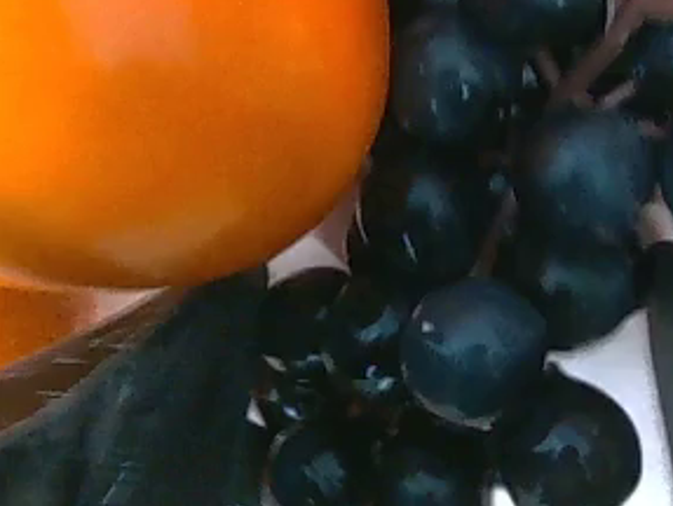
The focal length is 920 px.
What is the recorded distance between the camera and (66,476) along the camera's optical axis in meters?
0.083

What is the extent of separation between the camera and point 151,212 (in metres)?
0.102

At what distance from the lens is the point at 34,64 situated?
3.58 inches

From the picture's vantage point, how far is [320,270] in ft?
0.507

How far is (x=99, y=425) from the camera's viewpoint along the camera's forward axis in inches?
3.56

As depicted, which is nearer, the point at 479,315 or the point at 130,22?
the point at 130,22

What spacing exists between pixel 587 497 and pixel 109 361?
6.5cm

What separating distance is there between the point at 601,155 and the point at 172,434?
66 millimetres

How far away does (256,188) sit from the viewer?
0.355 ft

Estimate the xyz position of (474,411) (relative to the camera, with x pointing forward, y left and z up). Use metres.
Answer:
(0.125, -0.019, -0.021)

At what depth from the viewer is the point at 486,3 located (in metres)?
0.129

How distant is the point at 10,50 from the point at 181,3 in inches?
0.67

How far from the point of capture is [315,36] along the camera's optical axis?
0.107m

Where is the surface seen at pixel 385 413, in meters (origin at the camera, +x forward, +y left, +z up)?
(0.143, -0.008, -0.024)

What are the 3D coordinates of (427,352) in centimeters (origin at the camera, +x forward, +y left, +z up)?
(12.6, -1.3, -1.3)

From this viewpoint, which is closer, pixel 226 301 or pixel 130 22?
pixel 130 22

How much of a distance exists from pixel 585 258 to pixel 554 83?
0.092 ft

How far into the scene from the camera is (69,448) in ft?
0.275

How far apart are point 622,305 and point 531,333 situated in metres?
0.017

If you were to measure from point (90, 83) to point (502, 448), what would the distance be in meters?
0.073

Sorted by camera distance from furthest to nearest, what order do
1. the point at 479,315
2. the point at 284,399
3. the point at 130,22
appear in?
the point at 284,399 → the point at 479,315 → the point at 130,22

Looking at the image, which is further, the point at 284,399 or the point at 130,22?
the point at 284,399

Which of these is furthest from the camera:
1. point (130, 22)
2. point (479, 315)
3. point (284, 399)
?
point (284, 399)
